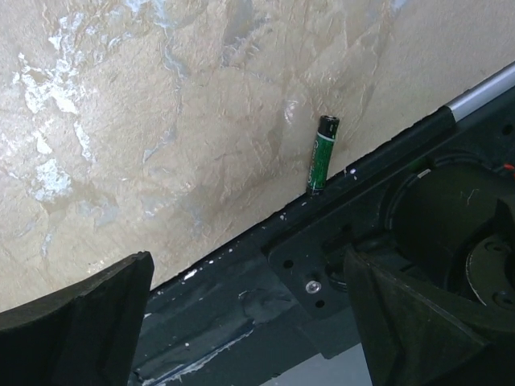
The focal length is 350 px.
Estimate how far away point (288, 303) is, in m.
0.230
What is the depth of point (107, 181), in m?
0.184
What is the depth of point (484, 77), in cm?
18.5
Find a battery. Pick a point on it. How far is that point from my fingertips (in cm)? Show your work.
Where the fingertips would meet: pixel (249, 260), depth ≈ 14.8 cm
Battery: pixel (328, 124), depth ≈ 17.8 cm
Forward = object depth − fingertip depth = 17.8 − 14.8 = 3.0 cm
Right of the fingertips ≈ 4.0 cm
Down from the fingertips ≈ -6.4 cm
Total distance = √(forward² + right² + down²) = √(3.0² + 4.0² + (-6.4)²) = 8.1 cm
